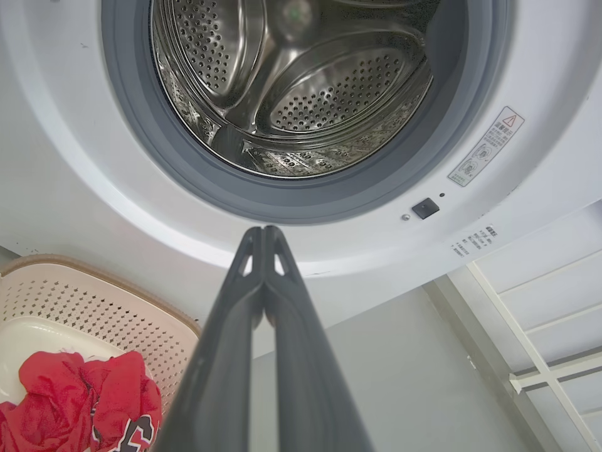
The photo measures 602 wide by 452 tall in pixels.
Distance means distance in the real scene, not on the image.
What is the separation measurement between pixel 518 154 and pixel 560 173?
41 millimetres

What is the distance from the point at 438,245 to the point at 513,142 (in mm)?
130

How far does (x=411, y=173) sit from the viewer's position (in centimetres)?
32.9

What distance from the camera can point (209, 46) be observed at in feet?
1.940

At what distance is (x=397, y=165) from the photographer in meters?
0.333

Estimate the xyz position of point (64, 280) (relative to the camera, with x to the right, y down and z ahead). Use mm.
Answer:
(-314, 74, 374)

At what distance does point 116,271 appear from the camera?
427 millimetres

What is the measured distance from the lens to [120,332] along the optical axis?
450mm

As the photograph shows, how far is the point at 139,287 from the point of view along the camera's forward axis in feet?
1.339

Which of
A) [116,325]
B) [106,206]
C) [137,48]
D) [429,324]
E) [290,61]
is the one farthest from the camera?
[429,324]

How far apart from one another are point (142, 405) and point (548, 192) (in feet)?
1.683

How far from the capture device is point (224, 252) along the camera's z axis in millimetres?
412

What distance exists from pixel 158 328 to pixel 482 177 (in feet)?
1.512

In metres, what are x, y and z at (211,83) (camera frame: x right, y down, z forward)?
(-0.194, -0.307, 0.638)

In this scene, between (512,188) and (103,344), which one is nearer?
(512,188)

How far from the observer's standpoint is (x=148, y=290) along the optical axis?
45.4 centimetres

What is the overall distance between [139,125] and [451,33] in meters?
0.305

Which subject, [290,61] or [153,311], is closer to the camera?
[153,311]

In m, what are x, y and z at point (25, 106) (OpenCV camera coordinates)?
(-0.267, -0.116, 0.262)

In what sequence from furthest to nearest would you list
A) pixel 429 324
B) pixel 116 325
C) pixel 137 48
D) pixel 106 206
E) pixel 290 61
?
pixel 429 324
pixel 290 61
pixel 116 325
pixel 106 206
pixel 137 48

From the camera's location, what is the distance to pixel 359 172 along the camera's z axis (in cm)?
37.3

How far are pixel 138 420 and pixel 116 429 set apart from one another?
2.3cm
